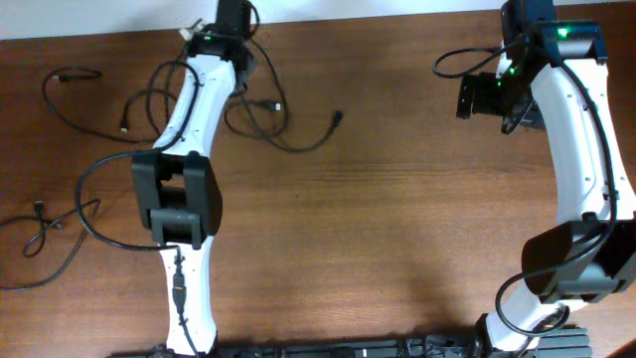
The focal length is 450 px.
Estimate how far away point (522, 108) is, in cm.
65.1
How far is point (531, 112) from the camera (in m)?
0.670
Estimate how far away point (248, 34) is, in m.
0.756
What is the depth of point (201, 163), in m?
0.544
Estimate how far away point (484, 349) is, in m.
0.704
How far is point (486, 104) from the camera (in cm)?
67.9
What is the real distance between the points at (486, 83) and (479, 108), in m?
0.043
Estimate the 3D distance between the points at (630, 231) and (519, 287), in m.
0.167
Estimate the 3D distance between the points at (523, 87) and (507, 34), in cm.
7.8
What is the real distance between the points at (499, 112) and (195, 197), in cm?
45.3
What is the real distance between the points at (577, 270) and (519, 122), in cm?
29.3
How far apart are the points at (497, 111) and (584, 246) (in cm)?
29.8
